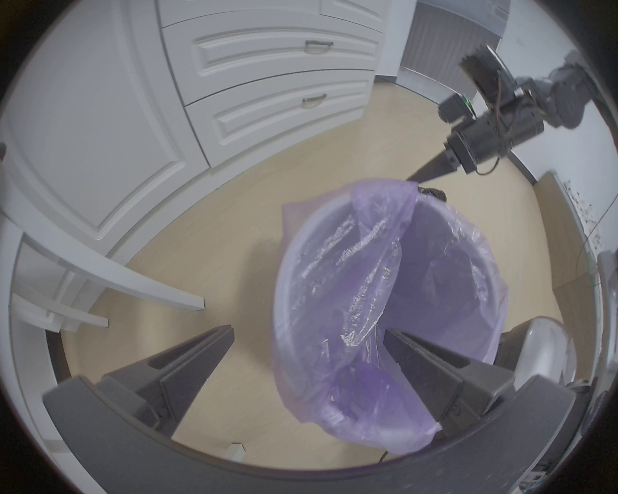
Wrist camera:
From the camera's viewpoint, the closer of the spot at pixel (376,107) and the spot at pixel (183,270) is the spot at pixel (183,270).
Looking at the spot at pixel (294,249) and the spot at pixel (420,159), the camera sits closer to the spot at pixel (294,249).
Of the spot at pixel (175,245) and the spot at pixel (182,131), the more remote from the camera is the spot at pixel (175,245).
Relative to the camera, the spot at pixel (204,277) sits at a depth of thirty-five centimetres.
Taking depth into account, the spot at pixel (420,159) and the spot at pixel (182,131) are eighty-five centimetres apart.
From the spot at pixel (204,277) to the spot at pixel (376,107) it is one hundred thirty-one centimetres.
